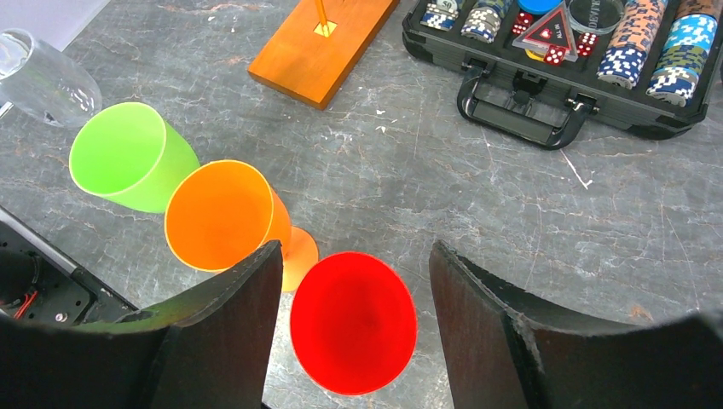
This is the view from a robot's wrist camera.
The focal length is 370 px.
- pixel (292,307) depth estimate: 23.6 cm
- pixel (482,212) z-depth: 41.0 cm
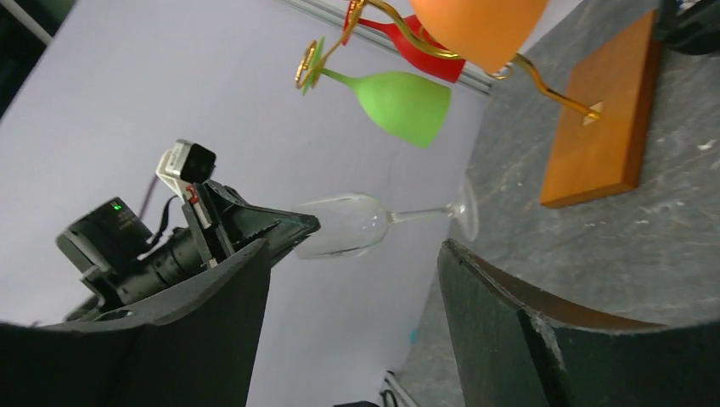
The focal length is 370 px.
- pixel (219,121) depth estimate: 81.0 cm
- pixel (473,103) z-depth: 92.4 cm
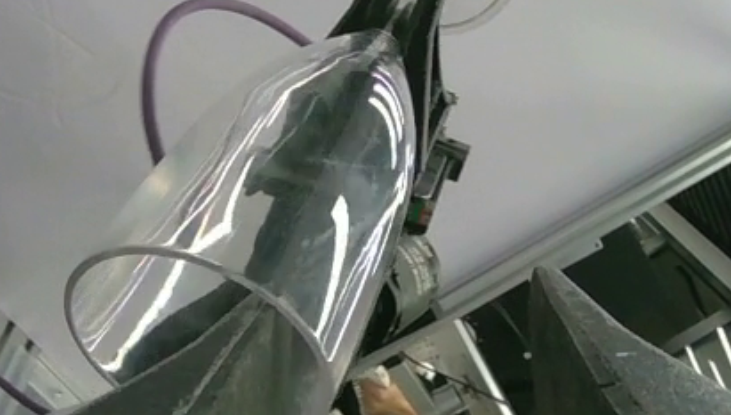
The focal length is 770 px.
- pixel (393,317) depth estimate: 37.4 cm
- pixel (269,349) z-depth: 11.3 cm
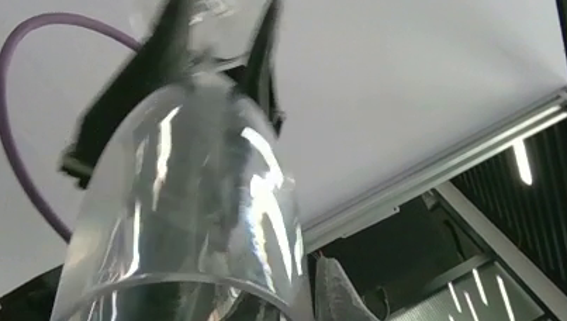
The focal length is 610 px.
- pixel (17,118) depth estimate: 73.9 cm
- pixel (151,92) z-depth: 22.3 cm
